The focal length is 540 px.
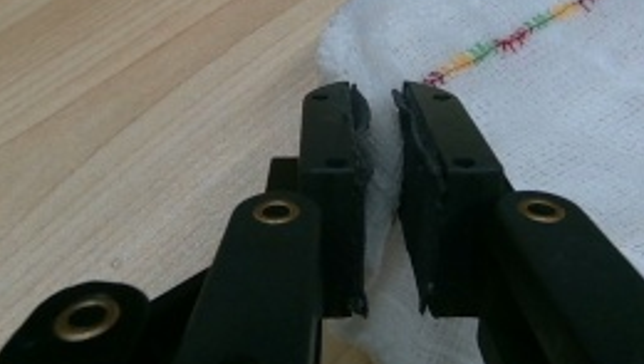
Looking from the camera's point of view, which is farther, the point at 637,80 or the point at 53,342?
the point at 637,80

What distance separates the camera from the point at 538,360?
6.5 centimetres

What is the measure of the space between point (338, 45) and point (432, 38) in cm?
2.5

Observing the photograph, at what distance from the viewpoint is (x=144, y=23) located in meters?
0.146

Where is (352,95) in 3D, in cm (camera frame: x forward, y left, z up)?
(10.3, -0.6, 1.7)

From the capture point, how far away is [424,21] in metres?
0.122

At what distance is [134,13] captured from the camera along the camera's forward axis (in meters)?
0.148

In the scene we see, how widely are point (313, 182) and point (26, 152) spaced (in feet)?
0.286

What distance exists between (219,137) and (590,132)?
0.085 metres

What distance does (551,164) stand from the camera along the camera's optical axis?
109 mm

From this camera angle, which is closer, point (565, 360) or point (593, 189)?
point (565, 360)

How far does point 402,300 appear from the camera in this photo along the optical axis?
3.72 inches

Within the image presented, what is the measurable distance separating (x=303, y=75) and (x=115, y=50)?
0.167ft

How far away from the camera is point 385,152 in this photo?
0.337ft

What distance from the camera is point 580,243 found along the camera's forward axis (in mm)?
67

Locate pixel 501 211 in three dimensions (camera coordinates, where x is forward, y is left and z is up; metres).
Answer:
(0.074, -0.025, -0.004)

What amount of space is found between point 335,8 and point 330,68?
0.047 m

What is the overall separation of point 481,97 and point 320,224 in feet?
0.198

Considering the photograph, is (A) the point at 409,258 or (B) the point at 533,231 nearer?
(B) the point at 533,231

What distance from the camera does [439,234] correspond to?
0.263 feet

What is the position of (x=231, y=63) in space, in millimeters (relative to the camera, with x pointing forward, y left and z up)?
(141, 24, 32)

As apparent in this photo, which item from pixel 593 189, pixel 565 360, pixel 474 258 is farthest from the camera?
pixel 593 189

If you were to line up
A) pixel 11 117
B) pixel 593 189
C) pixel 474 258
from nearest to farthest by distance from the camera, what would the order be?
pixel 474 258 → pixel 593 189 → pixel 11 117
